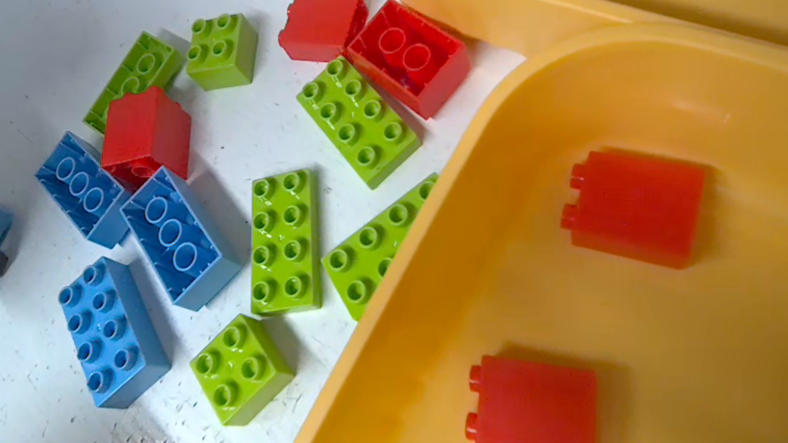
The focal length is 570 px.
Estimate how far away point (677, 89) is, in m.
0.182
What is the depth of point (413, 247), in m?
0.180
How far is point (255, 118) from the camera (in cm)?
30.8
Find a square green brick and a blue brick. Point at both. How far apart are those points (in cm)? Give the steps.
Square green brick: at (242, 371), depth: about 23.7 cm
Blue brick: at (125, 361), depth: about 26.2 cm
Difference across the image: about 5.9 cm
Depth difference = 26.2 - 23.7 = 2.5 cm
Total distance = sqrt(difference across the image^2 + depth difference^2) = sqrt(5.9^2 + 2.5^2) = 6.4 cm
